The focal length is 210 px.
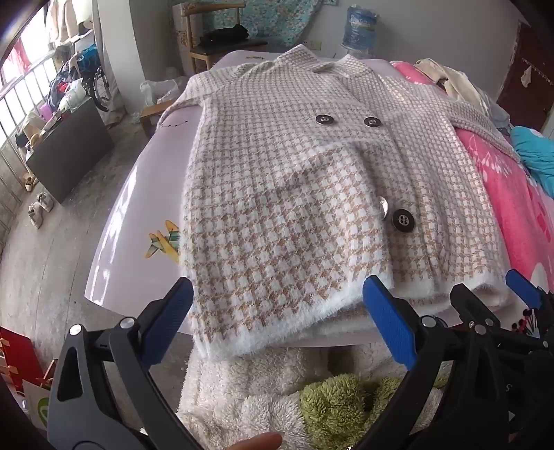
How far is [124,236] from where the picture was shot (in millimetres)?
200

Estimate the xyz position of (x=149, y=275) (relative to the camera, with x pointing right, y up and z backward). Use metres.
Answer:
(-0.129, -0.054, -0.180)

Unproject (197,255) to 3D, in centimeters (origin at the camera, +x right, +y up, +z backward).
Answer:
(-7.0, -3.0, -17.3)

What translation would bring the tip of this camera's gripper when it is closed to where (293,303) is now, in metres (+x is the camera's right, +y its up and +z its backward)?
(0.012, -0.029, -0.025)

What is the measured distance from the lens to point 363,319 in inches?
6.20

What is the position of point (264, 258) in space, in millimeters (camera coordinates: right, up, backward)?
(-11, -30, -171)

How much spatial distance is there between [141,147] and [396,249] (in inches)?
49.64

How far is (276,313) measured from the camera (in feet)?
0.500

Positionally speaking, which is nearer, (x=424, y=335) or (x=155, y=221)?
(x=424, y=335)

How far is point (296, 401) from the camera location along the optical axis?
13.5 centimetres

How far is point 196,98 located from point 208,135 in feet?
0.437

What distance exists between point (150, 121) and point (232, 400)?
1266 mm

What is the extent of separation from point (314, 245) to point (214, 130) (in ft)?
0.646

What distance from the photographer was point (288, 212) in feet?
0.617

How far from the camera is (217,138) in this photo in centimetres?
24.5

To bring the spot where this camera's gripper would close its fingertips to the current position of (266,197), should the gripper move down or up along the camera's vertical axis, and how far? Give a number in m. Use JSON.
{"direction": "up", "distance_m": 0.056}

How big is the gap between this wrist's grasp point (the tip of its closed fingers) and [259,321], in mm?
47

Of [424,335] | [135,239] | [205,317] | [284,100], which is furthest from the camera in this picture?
[284,100]

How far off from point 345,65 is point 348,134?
34.9 centimetres

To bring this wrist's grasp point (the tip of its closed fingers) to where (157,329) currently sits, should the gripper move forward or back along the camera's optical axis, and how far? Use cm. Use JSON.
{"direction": "back", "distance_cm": 6.3}

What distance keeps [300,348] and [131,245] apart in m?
0.207

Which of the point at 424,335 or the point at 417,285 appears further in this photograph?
the point at 417,285

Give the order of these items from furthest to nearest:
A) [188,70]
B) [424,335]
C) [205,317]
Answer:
[188,70] → [205,317] → [424,335]

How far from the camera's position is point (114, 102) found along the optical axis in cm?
106.0

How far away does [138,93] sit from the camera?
1.080 meters

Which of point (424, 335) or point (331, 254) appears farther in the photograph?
point (331, 254)

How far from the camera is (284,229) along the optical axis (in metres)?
0.180
